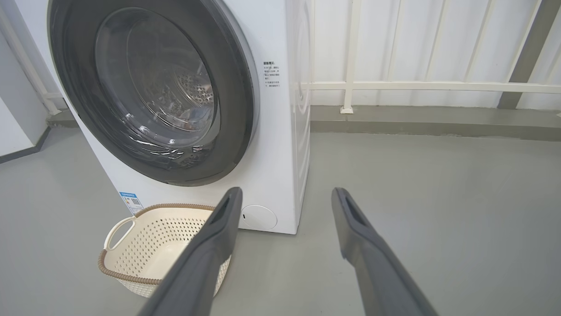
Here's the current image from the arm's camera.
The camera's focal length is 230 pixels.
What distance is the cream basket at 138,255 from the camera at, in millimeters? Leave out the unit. 608
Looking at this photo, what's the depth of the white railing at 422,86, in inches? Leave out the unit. 45.7
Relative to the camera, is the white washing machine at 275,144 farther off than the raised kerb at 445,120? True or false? false
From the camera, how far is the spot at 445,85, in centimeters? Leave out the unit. 113.3
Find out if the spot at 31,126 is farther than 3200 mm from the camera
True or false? false
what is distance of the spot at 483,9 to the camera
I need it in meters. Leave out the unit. 0.957
